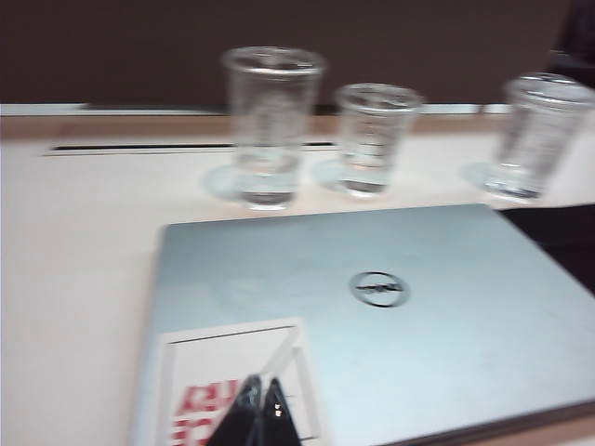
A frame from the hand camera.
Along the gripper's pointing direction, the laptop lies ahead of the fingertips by 14.7 centimeters.
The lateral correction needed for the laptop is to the right.
